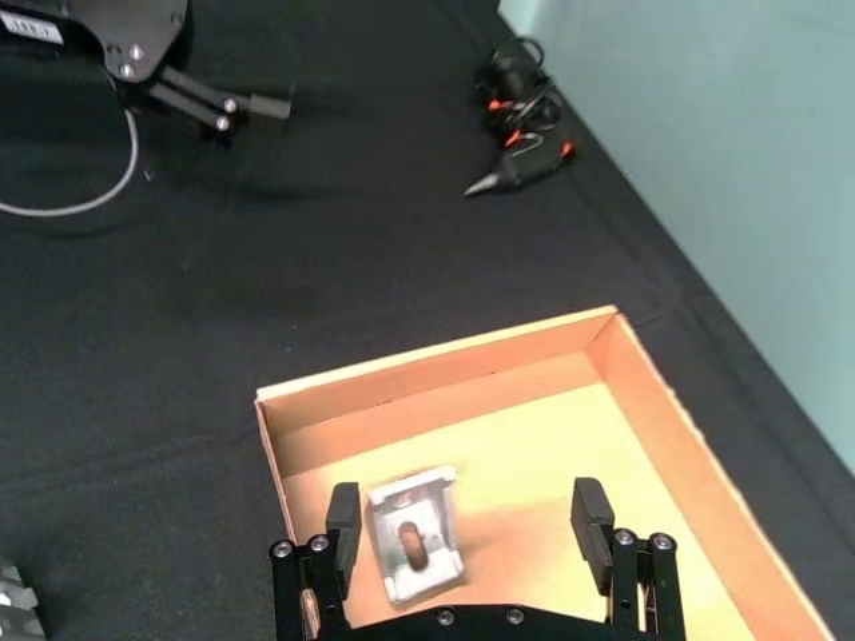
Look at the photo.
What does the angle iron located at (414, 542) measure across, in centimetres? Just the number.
3.5
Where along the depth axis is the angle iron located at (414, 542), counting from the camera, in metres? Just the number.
0.226
